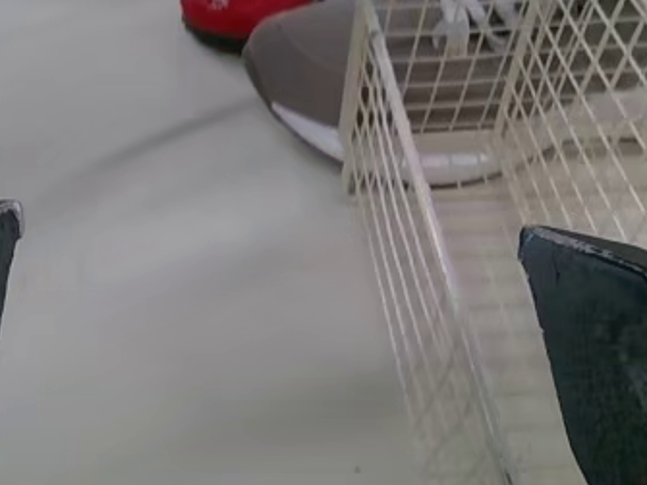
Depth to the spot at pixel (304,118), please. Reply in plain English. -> The distance from the camera to the spot at pixel (304,118) is 33.2 centimeters.
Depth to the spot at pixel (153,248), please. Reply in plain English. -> The distance from the camera to the spot at pixel (153,248) is 30.1 centimeters.
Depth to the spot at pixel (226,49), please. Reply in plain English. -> The distance from the camera to the spot at pixel (226,49) is 38.3 centimeters.
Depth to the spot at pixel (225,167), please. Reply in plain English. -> The distance from the camera to the spot at pixel (225,167) is 33.0 centimeters.
